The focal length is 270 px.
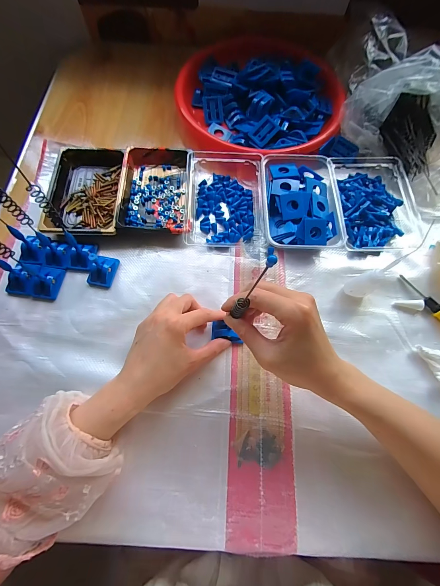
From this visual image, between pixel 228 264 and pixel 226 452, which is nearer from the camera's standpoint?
pixel 226 452

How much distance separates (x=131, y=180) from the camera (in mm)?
437

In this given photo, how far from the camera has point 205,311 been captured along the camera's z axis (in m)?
0.327

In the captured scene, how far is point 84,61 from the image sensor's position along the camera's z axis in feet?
1.829

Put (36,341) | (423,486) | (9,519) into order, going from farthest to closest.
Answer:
(36,341) > (423,486) > (9,519)

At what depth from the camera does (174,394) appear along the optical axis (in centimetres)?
32.5

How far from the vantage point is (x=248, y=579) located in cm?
34.5

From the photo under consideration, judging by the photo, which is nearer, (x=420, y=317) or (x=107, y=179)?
(x=420, y=317)

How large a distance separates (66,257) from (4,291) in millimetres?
91

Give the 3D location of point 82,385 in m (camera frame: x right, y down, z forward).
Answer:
(-0.166, 0.111, 0.323)

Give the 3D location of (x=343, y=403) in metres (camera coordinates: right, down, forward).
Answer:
(0.118, 0.105, 0.256)

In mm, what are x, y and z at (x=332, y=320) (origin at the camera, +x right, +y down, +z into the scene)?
(156, 38, 373)

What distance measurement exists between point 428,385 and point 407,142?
1.228ft

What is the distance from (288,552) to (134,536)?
0.160 m

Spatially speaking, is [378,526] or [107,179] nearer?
[378,526]

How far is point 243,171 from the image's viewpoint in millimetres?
463

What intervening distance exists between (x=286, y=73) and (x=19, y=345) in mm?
611

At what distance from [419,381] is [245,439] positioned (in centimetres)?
23.3

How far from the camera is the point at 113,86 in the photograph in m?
0.530

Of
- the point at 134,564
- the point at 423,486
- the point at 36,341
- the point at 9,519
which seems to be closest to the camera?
the point at 9,519

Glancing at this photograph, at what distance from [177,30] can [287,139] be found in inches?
14.71

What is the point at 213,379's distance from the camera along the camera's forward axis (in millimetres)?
336

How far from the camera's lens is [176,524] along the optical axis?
0.928ft
